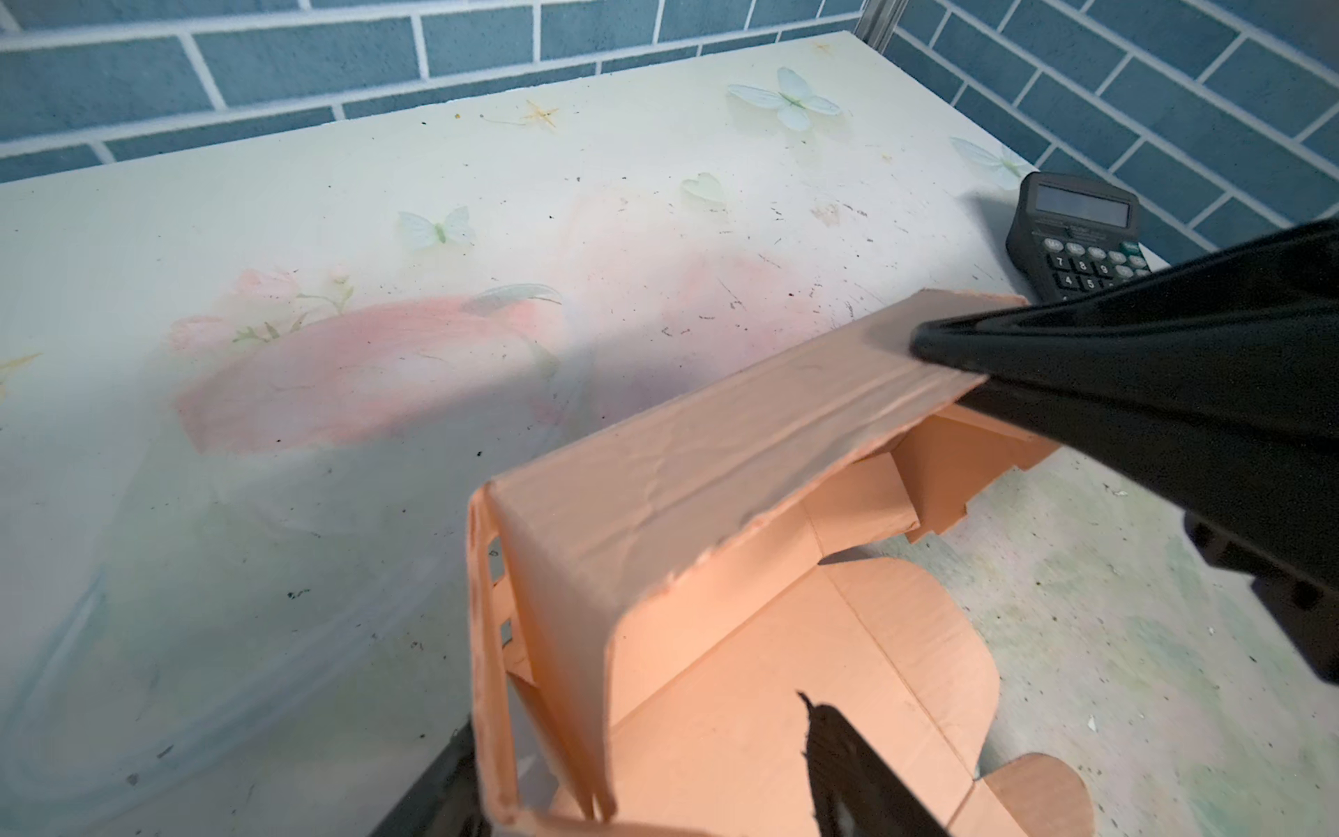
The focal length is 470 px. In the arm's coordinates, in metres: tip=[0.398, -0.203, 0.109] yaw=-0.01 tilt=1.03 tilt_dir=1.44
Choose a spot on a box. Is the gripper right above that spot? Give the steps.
Box: pixel (792, 480)
Going straight down, the gripper lands at: (592, 748)
Gap right in the image ≈ 0.014 m
Gap up in the image ≈ 0.029 m
Image right, in the arm's axes = (cos(yaw), sin(yaw)) = (cos(-0.01), sin(-0.01)) = (1.000, -0.010)
Image up, in the arm's axes = (-sin(yaw), cos(yaw)) = (0.010, 1.000)
Move = gap right · image right + gap up · image up = 0.014 · (1.000, -0.010) + 0.029 · (0.010, 1.000) = (0.014, 0.029) m
Target = tip + move = (0.398, -0.203) + (0.014, 0.029) = (0.412, -0.174) m
Length of the move = √(0.014² + 0.029²) = 0.032 m
Lined up (within 0.02 m)? 0.032 ≥ 0.02, so no
